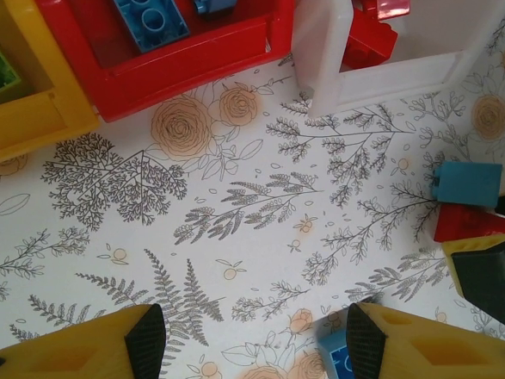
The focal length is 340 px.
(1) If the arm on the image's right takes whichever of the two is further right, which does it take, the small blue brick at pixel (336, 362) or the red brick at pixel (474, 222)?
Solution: The red brick
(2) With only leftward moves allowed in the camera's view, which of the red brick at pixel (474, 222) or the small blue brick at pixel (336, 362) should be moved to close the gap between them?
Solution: The red brick
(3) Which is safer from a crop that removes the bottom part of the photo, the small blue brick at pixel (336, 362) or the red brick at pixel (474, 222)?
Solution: The red brick
